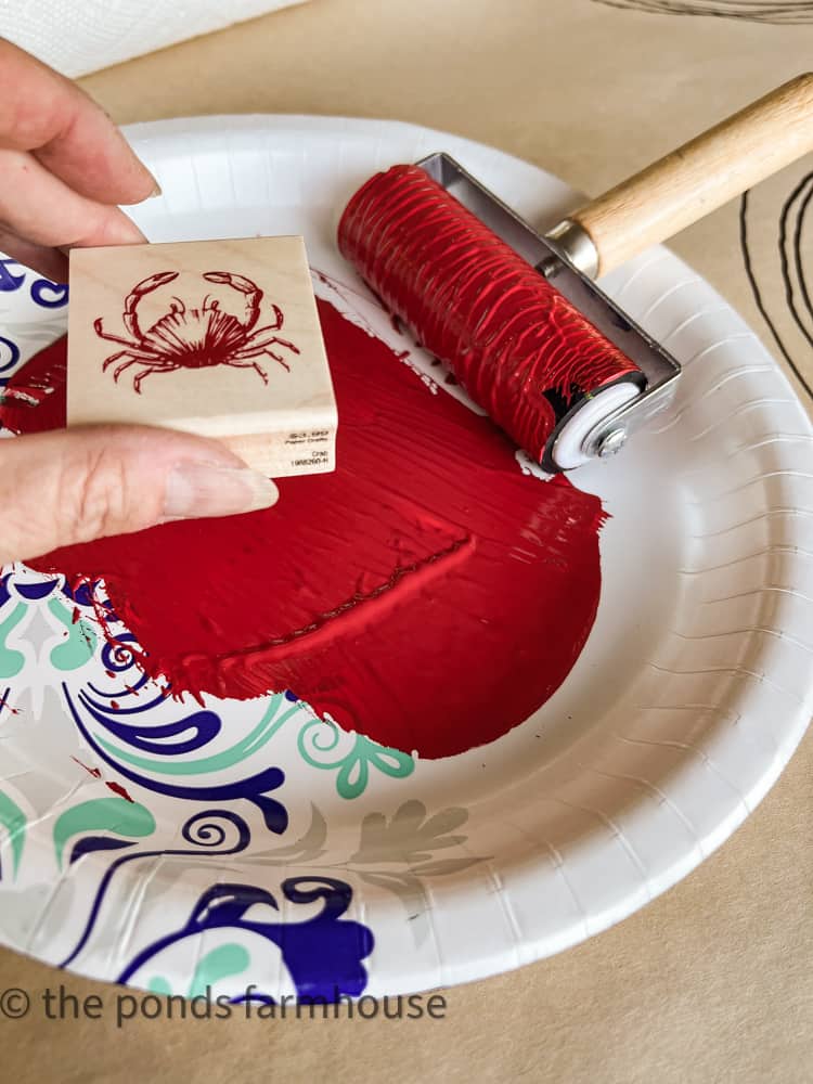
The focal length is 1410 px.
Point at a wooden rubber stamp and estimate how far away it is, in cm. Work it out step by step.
Location: (204, 348)
Endpoints: (72, 292), (334, 402)
Apparent size = √((334 − 72)² + (402 − 292)²) = 284 px
Actual size ≈ 6.3 cm
Depth = focal length × actual size ÷ apparent size = 1410 × 6.3 ÷ 284 = 31.3 cm
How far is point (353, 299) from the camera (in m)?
0.40
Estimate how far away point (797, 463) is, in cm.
34.8
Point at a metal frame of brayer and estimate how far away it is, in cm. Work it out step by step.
Location: (581, 301)
Endpoints: (442, 152), (648, 418)
Apparent size = √((648 − 442)² + (418 − 152)²) = 336 px
Actual size ≈ 8.8 cm
Depth = focal length × actual size ÷ apparent size = 1410 × 8.8 ÷ 336 = 36.9 cm
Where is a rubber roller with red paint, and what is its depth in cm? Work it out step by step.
Location: (481, 309)
Endpoints: (358, 192), (596, 415)
Apparent size = √((596 − 358)² + (415 − 192)²) = 326 px
Actual size ≈ 8.3 cm
Depth = focal length × actual size ÷ apparent size = 1410 × 8.3 ÷ 326 = 35.9 cm
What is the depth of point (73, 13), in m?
0.44
